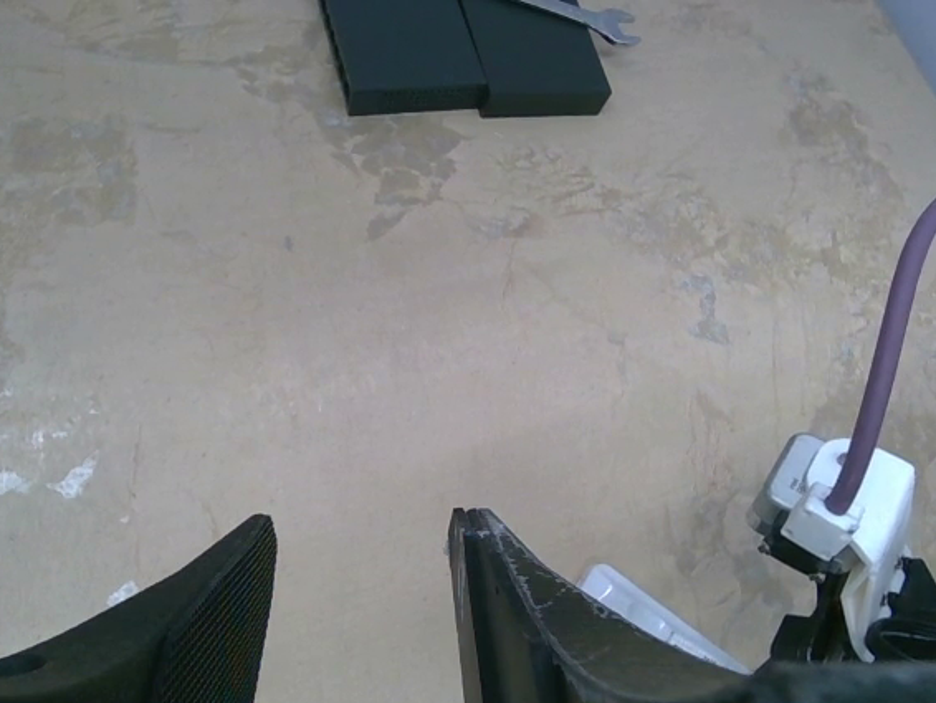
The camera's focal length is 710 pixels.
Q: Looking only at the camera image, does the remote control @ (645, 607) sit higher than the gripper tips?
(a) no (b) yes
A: a
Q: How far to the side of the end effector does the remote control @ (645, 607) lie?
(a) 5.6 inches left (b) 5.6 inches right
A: b
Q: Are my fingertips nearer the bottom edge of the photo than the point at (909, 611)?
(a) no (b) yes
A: a
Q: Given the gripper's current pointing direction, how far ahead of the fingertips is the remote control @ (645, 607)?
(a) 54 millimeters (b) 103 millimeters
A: b
